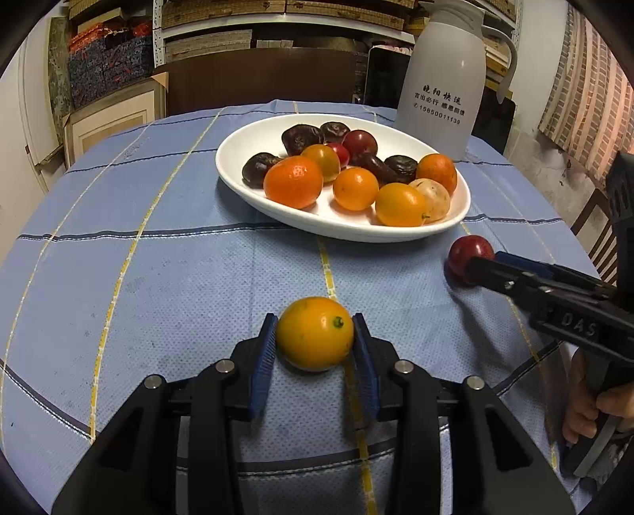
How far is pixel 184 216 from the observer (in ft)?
0.632

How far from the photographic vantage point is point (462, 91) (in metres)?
0.247

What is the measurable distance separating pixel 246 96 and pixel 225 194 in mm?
917

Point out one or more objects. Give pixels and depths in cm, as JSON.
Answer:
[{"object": "desk", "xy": [159, 277], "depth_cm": 14.9}]

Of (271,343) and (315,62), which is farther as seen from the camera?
(315,62)

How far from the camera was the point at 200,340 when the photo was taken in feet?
0.410

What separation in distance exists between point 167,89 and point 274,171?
1040 millimetres

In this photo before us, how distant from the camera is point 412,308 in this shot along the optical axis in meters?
0.151

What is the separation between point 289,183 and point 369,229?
65 millimetres

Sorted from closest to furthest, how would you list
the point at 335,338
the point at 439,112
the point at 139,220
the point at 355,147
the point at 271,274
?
the point at 335,338 < the point at 271,274 < the point at 139,220 < the point at 355,147 < the point at 439,112

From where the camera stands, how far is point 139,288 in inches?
5.55

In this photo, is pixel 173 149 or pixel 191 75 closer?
pixel 173 149

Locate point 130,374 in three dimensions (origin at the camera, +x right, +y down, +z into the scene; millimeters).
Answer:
(-108, 67, 102)

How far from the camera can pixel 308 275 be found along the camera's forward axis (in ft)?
0.528

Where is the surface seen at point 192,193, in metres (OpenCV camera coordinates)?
(-0.120, -0.066, 0.215)

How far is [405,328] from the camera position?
0.140 meters

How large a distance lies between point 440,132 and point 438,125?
1.3 cm

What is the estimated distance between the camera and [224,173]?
17.1 centimetres
